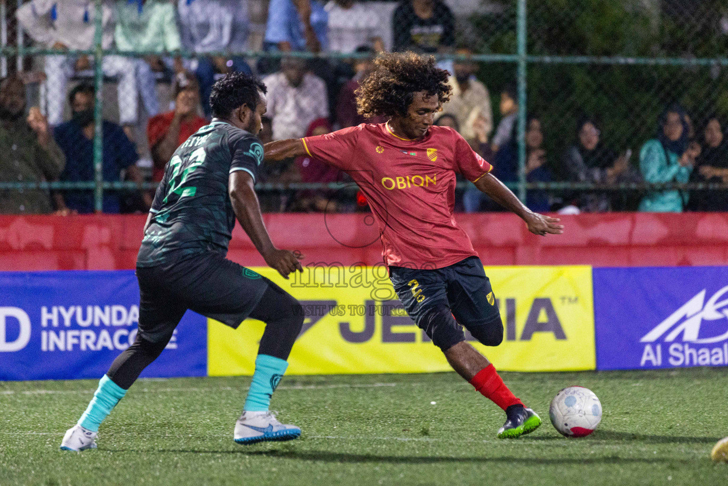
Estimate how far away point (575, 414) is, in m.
9.305
